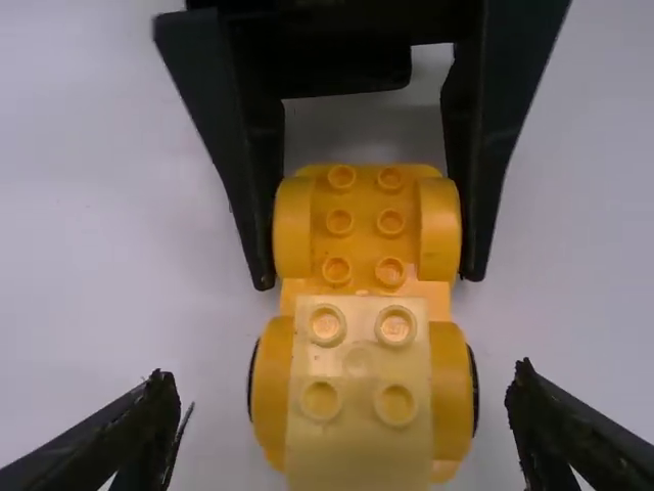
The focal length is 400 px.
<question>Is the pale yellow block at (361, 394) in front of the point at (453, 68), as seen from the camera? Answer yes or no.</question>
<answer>Yes</answer>
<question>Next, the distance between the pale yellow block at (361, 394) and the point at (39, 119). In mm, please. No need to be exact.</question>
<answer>They're about 194 mm apart.</answer>
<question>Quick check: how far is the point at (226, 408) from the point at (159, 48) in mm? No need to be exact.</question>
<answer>That's roughly 108 mm.</answer>
